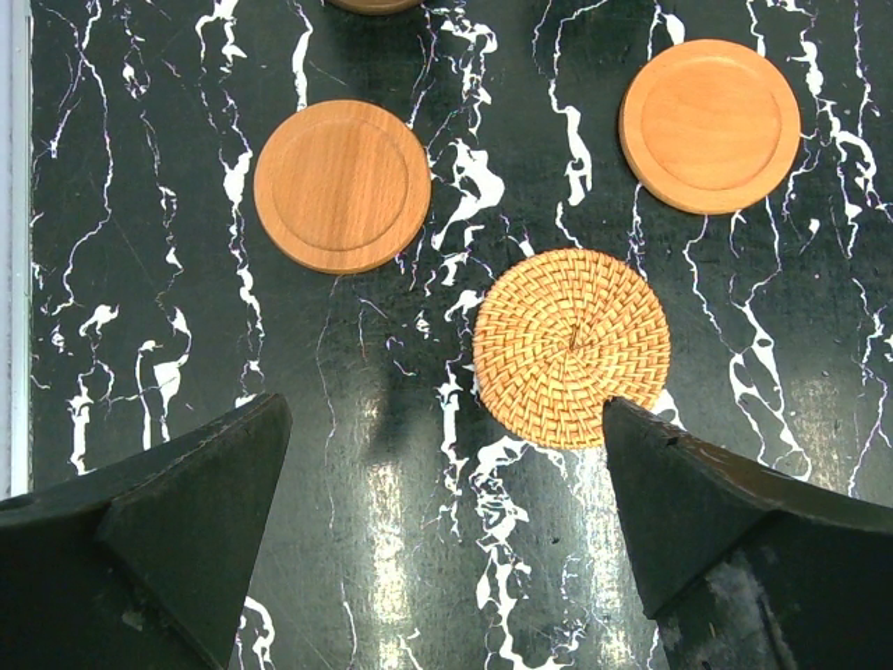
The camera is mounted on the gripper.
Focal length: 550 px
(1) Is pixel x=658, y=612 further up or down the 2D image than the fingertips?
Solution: down
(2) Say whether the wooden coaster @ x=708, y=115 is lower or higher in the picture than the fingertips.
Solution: higher
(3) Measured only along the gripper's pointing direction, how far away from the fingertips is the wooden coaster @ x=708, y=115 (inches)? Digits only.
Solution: 7.2
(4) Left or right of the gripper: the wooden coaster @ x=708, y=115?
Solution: right
